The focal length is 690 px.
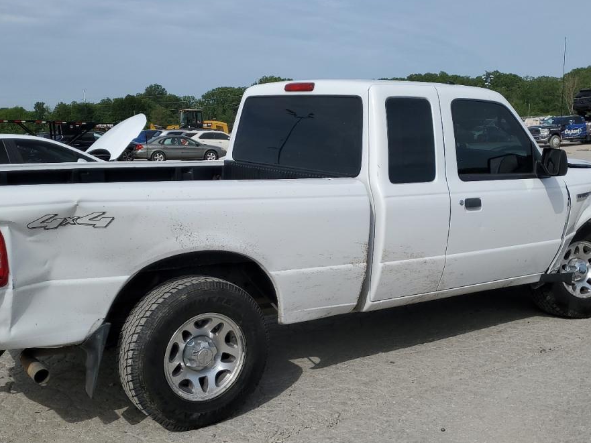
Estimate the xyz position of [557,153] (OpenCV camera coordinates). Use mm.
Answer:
(1889, -486, 5121)

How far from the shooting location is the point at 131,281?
3.83 metres

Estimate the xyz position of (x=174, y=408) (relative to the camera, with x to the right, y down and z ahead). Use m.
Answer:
(-0.65, 1.00, 3.66)

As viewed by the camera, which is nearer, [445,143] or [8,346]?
[8,346]

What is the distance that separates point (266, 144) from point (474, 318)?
239 centimetres

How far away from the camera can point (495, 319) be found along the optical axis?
5.98 m

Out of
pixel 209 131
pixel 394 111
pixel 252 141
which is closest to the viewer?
pixel 394 111

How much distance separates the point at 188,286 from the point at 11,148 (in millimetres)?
5860

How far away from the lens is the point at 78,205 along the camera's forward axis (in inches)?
131

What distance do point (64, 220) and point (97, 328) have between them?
614mm

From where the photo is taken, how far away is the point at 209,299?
3.70 m

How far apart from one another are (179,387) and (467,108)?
9.13 ft

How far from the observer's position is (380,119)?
4452 mm

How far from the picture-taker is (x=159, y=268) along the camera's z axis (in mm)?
3717

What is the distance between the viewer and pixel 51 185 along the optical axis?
11.1ft

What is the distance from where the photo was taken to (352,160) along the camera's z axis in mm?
4509

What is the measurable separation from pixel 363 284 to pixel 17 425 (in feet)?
7.28

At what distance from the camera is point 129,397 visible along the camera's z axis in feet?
12.2

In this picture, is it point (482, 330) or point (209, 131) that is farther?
point (209, 131)

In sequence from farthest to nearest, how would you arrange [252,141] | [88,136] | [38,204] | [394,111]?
[88,136] > [252,141] > [394,111] > [38,204]

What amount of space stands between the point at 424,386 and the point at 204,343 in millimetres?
1548

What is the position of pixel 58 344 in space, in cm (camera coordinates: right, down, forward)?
(-119, 62, 342)
